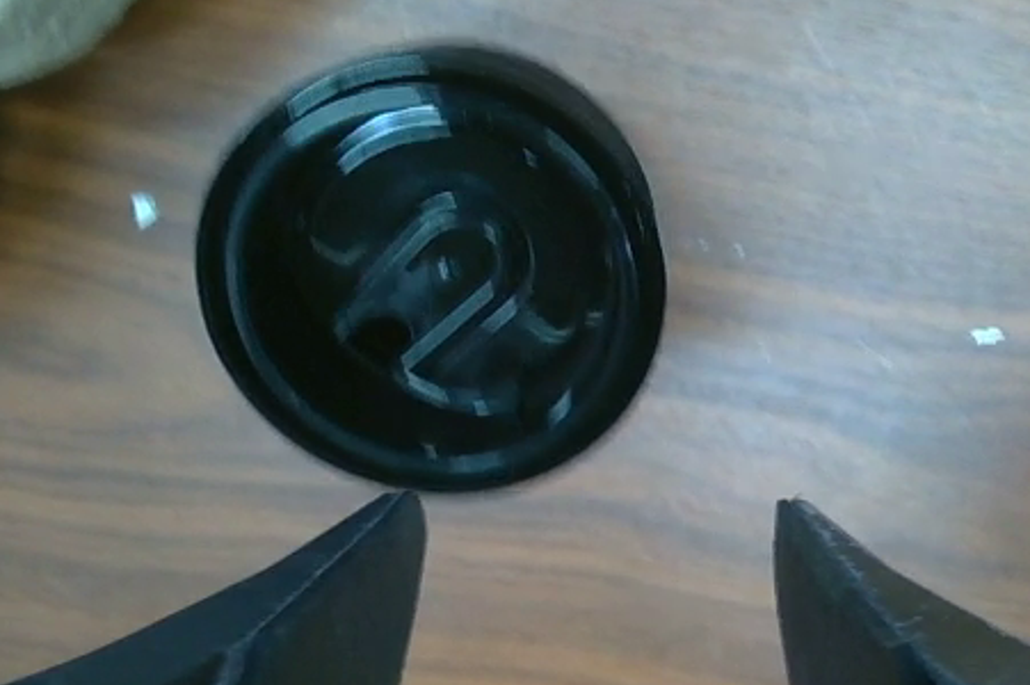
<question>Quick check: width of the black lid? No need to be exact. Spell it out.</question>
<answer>nine centimetres</answer>
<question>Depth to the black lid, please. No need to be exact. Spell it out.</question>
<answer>nineteen centimetres</answer>
